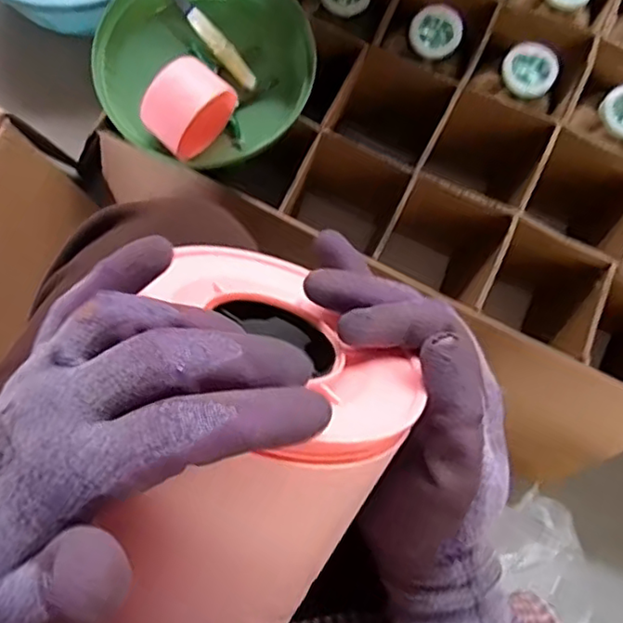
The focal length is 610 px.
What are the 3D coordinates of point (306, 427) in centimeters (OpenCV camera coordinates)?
(-0.3, 3.4, 18.2)

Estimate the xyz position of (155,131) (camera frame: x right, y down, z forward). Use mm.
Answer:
(-159, -182, 594)

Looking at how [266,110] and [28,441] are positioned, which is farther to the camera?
[266,110]

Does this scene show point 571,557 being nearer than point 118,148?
No

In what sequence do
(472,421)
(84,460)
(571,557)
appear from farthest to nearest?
(571,557)
(472,421)
(84,460)

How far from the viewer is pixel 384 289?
27.2cm

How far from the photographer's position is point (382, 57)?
2.426 feet

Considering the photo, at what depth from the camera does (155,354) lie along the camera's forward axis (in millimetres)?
179

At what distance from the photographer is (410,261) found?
32.49 inches

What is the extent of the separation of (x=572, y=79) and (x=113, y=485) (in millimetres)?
734

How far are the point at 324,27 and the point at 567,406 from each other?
0.524 meters

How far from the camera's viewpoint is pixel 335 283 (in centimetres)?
26.8

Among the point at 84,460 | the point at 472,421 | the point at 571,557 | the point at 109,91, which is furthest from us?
the point at 571,557

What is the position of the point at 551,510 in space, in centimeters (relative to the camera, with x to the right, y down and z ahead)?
(26.0, 22.1, 73.0)

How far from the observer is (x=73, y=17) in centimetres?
84.2

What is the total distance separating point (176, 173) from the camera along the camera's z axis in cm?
63.9

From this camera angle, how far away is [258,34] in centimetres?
65.0

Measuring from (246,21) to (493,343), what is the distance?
46.8 cm

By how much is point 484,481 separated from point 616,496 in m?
0.692

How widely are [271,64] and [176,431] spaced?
0.574 meters

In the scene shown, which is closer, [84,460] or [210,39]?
[84,460]

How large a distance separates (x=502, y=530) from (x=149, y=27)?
0.684m

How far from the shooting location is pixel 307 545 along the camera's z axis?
24.9 centimetres
